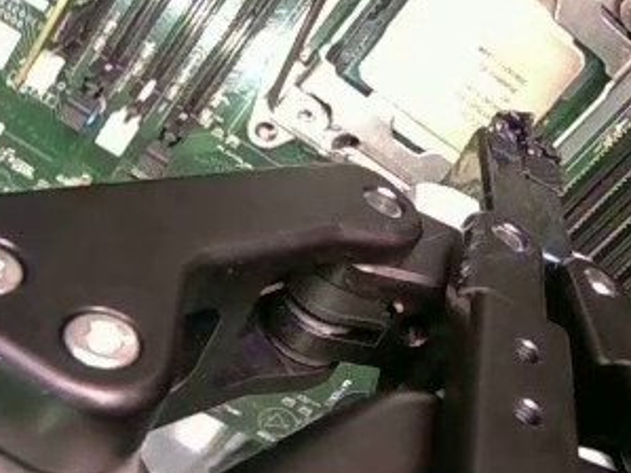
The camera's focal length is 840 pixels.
* **the point at (60,5) z-depth:** 17 cm.
* **the point at (228,275) z-depth:** 9 cm.
* **the point at (448,163) z-depth:** 21 cm.
* **the point at (247,412) z-depth:** 27 cm.
* **the point at (24,269) z-depth:** 8 cm.
* **the point at (376,317) z-depth:** 11 cm.
* **viewer distance to the point at (364,279):** 11 cm.
* **point-to-point distance the point at (448,163)–the point at (364,279):** 10 cm.
